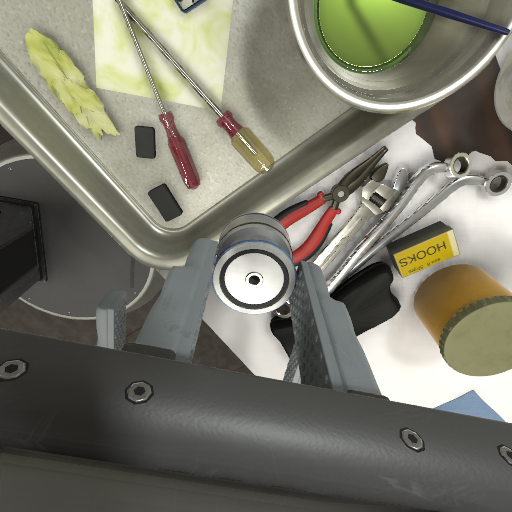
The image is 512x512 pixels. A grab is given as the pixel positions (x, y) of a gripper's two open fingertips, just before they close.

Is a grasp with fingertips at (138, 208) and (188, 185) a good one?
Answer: No

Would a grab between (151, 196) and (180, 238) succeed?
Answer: No

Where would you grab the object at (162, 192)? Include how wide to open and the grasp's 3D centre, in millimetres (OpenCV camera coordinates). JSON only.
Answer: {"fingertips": [[151, 211], [181, 191]], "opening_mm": 33, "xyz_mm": [-78, -47, 285]}

